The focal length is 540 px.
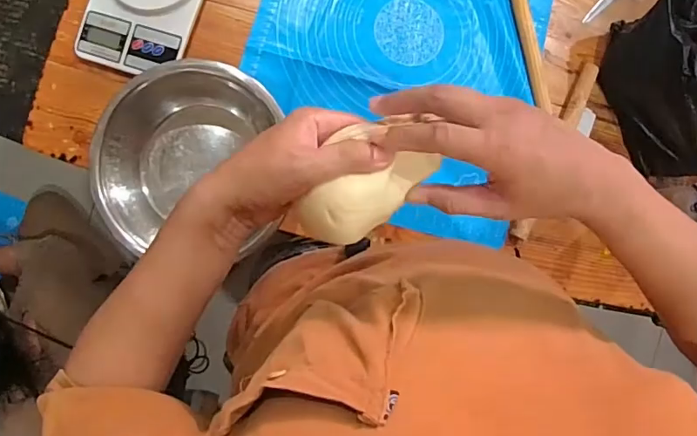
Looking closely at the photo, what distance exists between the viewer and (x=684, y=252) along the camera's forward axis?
0.333 m

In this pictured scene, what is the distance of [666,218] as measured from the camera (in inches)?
13.31

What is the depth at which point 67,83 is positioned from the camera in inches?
24.20

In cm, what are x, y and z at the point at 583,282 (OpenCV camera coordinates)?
(33.9, 10.4, 72.7)

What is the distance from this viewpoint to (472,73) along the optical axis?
2.229 feet

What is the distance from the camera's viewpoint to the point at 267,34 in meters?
0.655

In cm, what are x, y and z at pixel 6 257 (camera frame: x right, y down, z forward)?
(-79.8, 12.6, 107.9)

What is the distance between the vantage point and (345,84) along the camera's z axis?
0.667 m

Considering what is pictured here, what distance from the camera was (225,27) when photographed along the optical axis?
64.7 cm

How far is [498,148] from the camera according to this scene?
321 millimetres

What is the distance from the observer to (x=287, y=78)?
66.1 cm

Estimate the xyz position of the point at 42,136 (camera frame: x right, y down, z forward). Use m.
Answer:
(-0.404, -0.092, 0.619)
